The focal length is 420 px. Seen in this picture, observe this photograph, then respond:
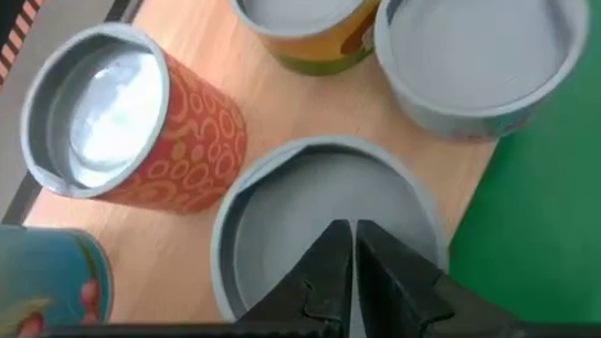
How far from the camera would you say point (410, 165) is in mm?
159

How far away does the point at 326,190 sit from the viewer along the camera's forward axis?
0.13m

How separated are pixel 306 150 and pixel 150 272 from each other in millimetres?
109

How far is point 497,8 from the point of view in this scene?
0.13 m

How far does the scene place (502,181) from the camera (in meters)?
0.19

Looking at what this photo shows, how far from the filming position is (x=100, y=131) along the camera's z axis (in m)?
0.15

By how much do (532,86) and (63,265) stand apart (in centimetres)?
19.0

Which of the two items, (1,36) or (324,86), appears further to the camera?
(1,36)

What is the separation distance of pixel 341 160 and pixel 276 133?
0.06 meters

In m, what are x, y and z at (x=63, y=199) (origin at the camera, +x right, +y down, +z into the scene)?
(-0.121, 0.015, 0.215)

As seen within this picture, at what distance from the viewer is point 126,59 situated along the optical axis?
147 millimetres

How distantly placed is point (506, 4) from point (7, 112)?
1.92 m

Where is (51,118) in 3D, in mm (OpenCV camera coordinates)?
(-91, -19, 154)

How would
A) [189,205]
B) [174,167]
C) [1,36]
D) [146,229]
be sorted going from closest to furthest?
1. [174,167]
2. [189,205]
3. [146,229]
4. [1,36]

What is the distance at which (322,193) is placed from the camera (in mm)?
127

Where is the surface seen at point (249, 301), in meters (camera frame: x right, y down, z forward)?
(-0.015, 0.040, 0.125)

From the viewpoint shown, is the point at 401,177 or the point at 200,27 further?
the point at 200,27

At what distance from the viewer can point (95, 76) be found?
152mm

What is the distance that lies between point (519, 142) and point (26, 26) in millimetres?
2012

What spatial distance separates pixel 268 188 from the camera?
0.425ft

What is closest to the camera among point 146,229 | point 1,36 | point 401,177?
point 401,177

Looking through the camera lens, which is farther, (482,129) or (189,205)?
(189,205)

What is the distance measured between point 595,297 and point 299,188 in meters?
0.14
